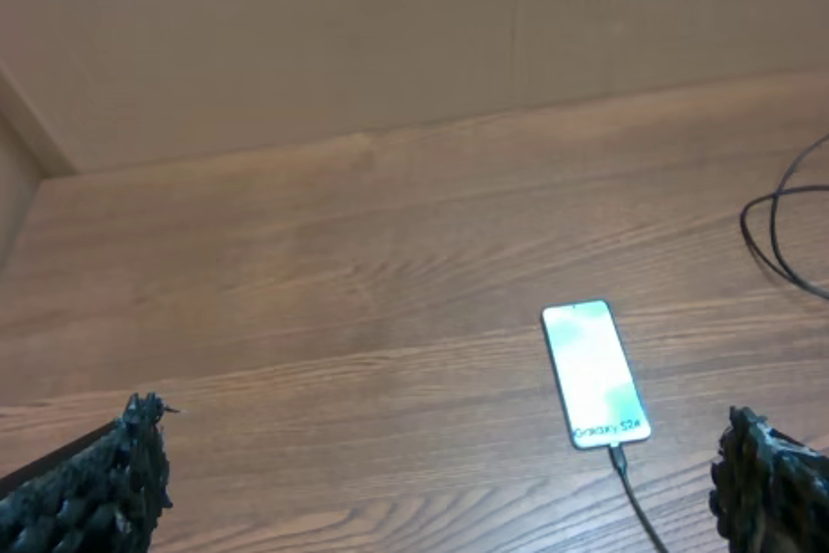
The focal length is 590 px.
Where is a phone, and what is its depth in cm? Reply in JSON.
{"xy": [588, 361], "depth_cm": 61.7}
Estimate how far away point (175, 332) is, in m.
0.687
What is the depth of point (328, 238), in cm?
76.5
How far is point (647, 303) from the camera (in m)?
0.660
